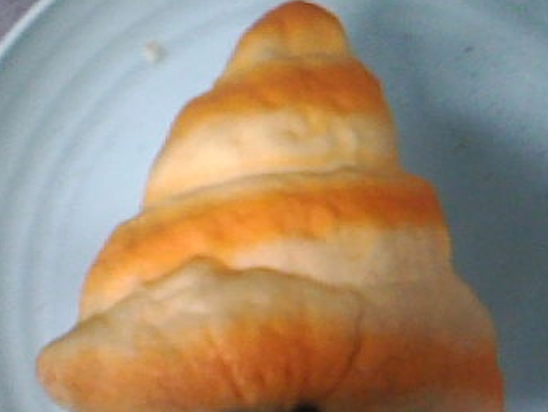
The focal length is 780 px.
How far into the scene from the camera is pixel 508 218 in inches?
8.06

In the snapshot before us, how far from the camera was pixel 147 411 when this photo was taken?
110 millimetres

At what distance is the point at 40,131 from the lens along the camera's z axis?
7.80 inches

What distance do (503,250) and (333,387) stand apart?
110 millimetres

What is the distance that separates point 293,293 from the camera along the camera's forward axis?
0.362ft

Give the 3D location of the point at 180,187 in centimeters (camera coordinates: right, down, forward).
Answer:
(-1.6, -0.3, 13.1)

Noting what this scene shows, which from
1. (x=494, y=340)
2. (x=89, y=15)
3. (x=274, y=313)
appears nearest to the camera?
(x=274, y=313)

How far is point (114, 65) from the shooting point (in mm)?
200

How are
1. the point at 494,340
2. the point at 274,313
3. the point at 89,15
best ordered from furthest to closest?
the point at 89,15 → the point at 494,340 → the point at 274,313

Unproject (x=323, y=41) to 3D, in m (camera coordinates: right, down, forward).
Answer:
(0.009, -0.029, 0.141)

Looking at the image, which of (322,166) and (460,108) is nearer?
(322,166)

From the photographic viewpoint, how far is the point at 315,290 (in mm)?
112

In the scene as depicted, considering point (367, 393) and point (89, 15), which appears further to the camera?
point (89, 15)

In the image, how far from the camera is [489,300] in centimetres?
20.5

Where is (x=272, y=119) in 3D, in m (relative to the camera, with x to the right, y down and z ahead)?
(0.000, -0.014, 0.127)

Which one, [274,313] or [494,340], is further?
[494,340]

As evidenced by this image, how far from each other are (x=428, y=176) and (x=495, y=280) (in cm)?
3.3

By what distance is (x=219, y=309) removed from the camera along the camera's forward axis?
0.356ft

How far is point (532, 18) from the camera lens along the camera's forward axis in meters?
0.194

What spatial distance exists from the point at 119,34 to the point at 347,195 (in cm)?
9.9

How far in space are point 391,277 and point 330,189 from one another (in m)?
0.016

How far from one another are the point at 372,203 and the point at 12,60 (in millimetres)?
103

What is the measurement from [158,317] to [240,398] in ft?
0.055
